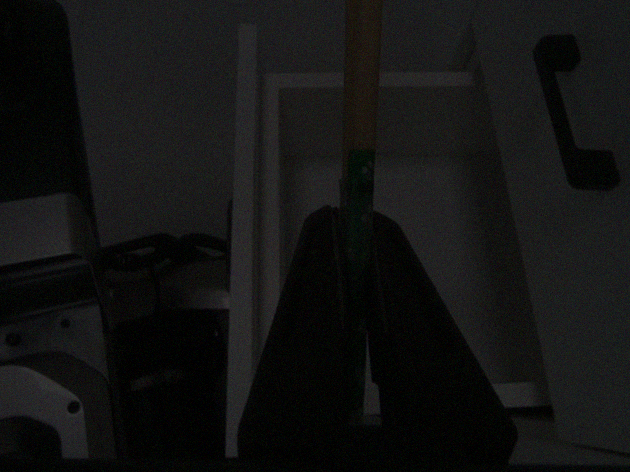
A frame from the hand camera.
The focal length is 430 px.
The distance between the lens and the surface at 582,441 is 0.23 m.
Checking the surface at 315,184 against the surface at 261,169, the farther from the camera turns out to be the surface at 315,184.
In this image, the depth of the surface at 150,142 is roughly 1.02 m.
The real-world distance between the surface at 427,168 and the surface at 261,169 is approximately 0.23 m.
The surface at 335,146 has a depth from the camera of 0.52 m.
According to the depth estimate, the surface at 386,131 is 0.49 m from the camera.
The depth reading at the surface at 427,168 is 0.53 m.
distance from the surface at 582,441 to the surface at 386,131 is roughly 0.35 m
